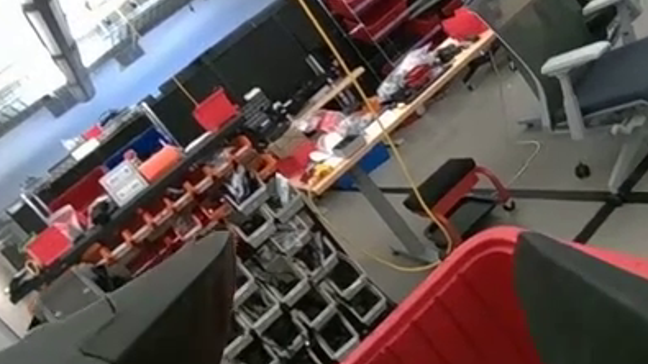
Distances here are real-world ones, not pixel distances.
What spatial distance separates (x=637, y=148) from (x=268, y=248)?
154.5 centimetres

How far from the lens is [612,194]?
211.3 centimetres

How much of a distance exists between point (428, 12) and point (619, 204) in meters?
2.929

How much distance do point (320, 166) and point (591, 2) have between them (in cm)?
142.7

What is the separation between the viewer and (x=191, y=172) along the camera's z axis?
2.145 metres

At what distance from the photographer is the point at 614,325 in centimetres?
7.6

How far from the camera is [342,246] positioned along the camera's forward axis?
237.7cm

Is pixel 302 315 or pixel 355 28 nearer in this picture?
pixel 302 315

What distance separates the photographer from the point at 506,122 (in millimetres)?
3513

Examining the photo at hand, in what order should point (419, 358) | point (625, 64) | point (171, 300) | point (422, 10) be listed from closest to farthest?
1. point (171, 300)
2. point (419, 358)
3. point (625, 64)
4. point (422, 10)

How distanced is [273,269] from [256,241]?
0.501ft

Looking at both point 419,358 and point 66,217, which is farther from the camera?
point 66,217

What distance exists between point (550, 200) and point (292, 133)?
1.278 metres

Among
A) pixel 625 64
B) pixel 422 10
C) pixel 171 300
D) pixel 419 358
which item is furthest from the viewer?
pixel 422 10

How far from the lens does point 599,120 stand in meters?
2.070

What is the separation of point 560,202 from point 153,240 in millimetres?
1766

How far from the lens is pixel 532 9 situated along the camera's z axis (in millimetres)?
2266

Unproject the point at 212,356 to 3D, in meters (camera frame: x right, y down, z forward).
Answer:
(-0.019, 0.030, 0.092)

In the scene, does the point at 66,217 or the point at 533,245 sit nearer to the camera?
the point at 533,245

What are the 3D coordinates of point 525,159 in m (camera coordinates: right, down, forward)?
(1.106, -0.123, 2.909)

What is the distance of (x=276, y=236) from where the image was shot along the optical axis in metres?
2.216

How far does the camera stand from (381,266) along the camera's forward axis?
2922 mm

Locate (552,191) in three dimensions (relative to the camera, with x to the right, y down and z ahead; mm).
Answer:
(1072, 41, 2499)
